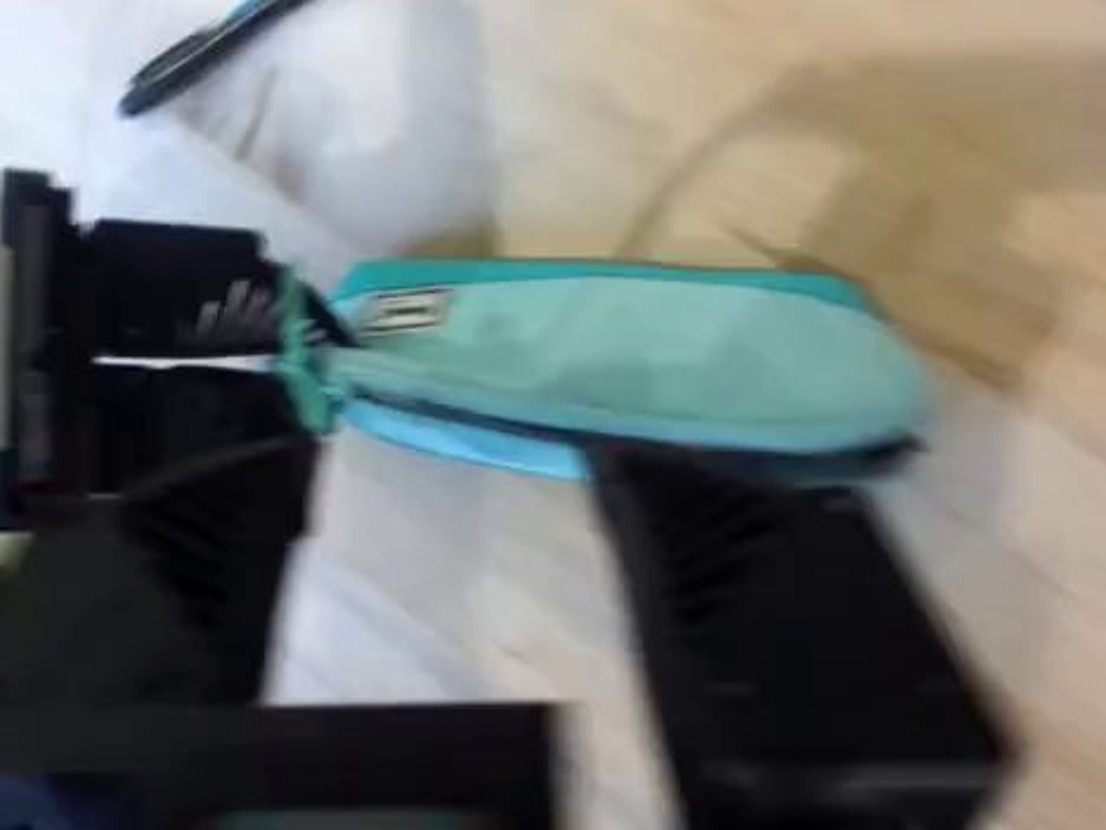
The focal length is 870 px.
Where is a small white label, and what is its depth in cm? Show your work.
Pixel: (400, 310)
Edges: (363, 317), (447, 306)
Size in pixels = √((447 - 363)² + (317 - 306)²) = 85 px
Physical size ≈ 3.4 cm
Distance from the camera = focal length × physical size / size in pixels = 870 × 3.4 / 85 = 34.8 cm
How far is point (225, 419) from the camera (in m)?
0.279
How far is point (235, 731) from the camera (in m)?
0.099
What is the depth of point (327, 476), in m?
0.422
